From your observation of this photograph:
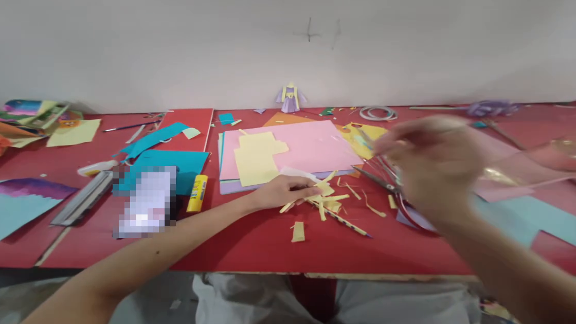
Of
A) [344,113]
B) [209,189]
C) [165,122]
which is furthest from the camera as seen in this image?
[344,113]

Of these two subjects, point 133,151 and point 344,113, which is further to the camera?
point 344,113

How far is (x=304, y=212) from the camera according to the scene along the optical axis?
31.4 centimetres

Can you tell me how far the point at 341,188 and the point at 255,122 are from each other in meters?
0.338

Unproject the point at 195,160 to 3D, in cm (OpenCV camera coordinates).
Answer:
(-22.8, -0.4, 36.8)

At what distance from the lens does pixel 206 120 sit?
1.540ft

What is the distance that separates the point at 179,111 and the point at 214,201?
0.433 m

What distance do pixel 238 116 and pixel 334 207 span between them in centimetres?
43.3

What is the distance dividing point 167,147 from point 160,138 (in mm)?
48

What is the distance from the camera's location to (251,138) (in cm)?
42.8

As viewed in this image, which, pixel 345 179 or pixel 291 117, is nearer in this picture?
pixel 345 179

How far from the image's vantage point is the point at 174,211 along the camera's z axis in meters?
0.272

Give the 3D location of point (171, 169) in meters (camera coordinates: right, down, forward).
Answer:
(-0.248, 0.021, 0.313)

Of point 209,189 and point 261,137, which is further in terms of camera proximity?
point 261,137

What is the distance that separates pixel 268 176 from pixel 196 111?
1.317ft

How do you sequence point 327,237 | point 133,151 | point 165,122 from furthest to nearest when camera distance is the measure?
point 165,122, point 133,151, point 327,237

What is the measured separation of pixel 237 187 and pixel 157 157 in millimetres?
232

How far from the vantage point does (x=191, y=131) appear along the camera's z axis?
0.426m

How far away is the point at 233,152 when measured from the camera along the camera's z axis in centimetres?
39.4

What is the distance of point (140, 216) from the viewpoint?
0.249 metres

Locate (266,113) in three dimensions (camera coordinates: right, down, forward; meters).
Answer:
(-0.074, -0.214, 0.519)

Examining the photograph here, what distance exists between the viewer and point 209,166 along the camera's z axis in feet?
1.202

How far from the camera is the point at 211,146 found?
0.409 m
